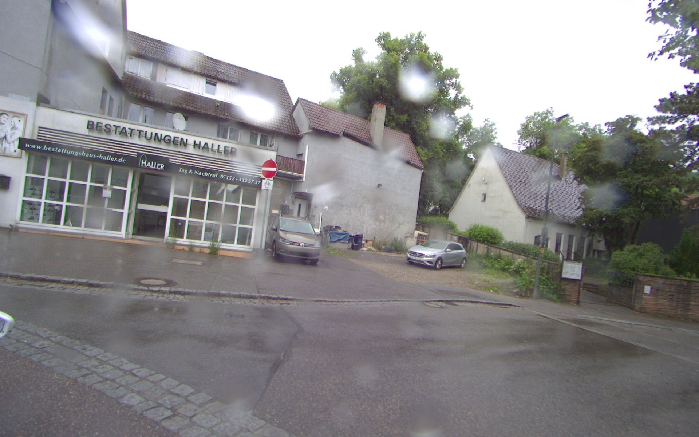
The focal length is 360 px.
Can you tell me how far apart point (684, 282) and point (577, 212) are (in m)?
14.4

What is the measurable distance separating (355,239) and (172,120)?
13.1 m

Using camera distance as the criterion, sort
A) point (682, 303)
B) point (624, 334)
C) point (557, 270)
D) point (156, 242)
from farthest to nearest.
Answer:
point (682, 303)
point (557, 270)
point (156, 242)
point (624, 334)

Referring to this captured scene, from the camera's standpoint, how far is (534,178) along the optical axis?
32111 millimetres

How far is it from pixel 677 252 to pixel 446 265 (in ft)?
55.2

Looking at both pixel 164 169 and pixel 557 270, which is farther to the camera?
pixel 557 270

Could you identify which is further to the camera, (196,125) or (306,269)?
(196,125)

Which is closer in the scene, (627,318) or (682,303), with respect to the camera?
(627,318)

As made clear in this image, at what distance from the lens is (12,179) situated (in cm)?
1052

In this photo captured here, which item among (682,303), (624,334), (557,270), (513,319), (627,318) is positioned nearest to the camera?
(513,319)

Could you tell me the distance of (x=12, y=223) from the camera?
10.5m

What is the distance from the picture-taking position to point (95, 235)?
1088 cm

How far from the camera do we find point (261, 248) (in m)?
12.8

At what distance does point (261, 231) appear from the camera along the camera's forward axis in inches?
503

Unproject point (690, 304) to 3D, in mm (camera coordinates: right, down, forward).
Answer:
(17384, 3773, 18405)

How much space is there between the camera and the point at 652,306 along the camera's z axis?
1803cm

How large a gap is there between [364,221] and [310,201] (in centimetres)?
399

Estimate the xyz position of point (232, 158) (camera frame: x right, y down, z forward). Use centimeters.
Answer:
(-412, -233, 1242)

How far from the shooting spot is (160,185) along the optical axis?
16.1 meters

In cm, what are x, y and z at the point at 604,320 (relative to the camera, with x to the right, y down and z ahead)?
(949, 331, 1346)

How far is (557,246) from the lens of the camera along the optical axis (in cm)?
2961

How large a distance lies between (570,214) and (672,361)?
27.0 metres

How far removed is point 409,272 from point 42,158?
13.8 metres
